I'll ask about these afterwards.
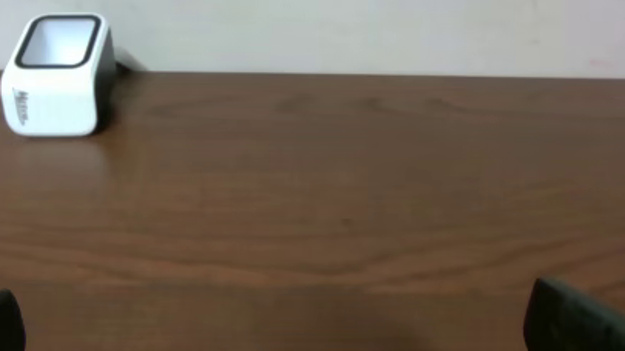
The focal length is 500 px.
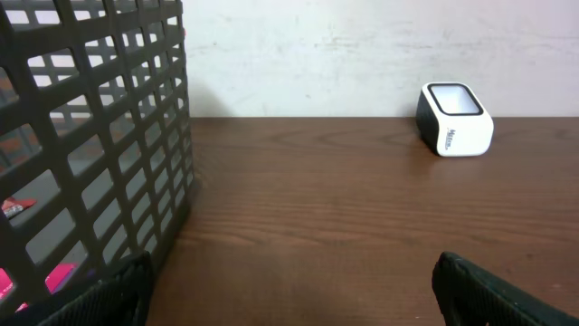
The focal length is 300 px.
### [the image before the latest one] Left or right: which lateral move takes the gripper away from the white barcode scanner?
right

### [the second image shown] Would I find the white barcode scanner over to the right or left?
right

